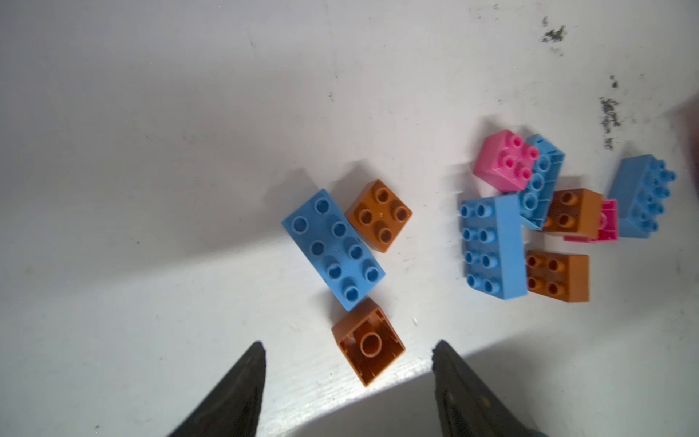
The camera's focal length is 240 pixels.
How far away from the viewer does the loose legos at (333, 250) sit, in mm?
145

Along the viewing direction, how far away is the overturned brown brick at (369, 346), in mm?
149

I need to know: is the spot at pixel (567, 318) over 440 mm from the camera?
no

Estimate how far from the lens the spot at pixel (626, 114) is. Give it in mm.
237

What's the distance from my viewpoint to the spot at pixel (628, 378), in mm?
229

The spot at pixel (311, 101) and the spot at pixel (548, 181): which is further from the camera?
spot at pixel (548, 181)

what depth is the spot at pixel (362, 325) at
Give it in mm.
150

